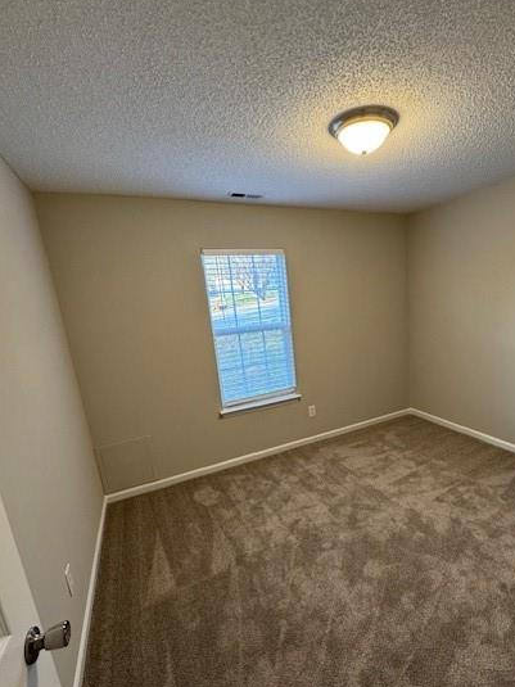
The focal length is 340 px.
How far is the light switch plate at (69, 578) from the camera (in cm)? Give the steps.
Edges: (66, 564), (72, 597)
Actual span ≈ 15.1 cm
Apparent span = √((72 − 66)² + (597 − 564)²) = 34 px
Distance = focal length × actual span / apparent span = 340 × 15.1 / 34 = 151.0 cm
